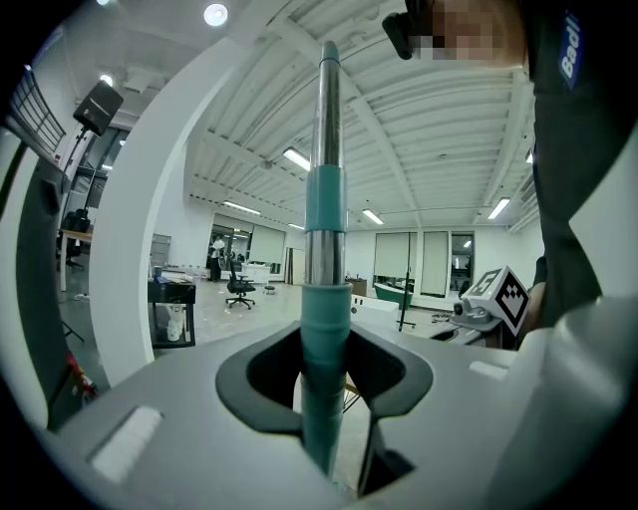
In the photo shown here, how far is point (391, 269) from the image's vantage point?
5.035m

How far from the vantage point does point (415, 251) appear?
15.209 ft

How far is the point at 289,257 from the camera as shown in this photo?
5.821 m

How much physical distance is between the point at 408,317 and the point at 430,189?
304.6 cm

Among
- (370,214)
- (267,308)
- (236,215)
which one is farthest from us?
(236,215)

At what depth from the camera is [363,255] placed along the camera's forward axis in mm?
5361

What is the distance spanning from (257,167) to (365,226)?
3785 millimetres

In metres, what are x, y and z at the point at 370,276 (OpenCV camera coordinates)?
(1.760, 0.948, 5.230)

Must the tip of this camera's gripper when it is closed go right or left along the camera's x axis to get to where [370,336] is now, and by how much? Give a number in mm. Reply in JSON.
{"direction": "right", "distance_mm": 20}

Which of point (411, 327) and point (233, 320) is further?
point (411, 327)

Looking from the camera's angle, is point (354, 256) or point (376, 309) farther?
point (354, 256)

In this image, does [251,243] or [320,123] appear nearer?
[320,123]

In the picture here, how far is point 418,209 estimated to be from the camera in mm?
3378

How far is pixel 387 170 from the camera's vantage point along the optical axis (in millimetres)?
2377

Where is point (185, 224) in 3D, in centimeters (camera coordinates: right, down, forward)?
(-467.4, -88.8, 407.1)

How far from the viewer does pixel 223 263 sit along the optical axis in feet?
16.127

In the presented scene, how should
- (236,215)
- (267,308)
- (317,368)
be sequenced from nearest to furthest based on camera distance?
1. (317,368)
2. (267,308)
3. (236,215)

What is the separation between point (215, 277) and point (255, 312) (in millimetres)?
3147

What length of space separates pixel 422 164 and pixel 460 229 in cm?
339.3

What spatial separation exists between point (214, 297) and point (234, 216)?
10.466 feet

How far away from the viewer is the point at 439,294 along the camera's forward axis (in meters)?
3.974

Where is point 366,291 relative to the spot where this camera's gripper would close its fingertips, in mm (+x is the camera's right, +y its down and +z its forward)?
(1649, 1476, 5216)

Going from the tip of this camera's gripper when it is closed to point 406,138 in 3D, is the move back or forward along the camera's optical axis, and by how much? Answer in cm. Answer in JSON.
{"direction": "forward", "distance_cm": 147.9}

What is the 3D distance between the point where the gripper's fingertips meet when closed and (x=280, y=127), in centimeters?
243.4

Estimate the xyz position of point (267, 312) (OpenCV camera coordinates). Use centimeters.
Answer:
(-114.6, 131.8, 293.6)

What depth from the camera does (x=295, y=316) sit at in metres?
2.944

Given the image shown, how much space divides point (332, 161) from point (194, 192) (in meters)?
6.018
